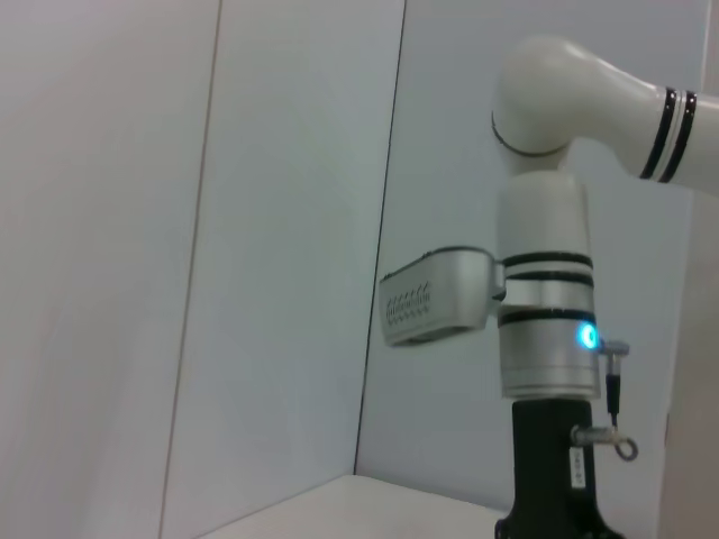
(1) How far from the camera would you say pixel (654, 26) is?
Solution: Roughly 85.1 centimetres.
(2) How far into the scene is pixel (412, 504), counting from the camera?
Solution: Roughly 85.3 centimetres.
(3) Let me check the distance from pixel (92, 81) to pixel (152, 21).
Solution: Roughly 8.4 centimetres.
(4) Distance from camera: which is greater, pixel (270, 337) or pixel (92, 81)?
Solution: Pixel (270, 337).
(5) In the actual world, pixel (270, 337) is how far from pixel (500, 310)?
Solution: Roughly 33.5 centimetres.
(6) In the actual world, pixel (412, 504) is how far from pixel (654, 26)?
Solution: Roughly 66.2 centimetres.
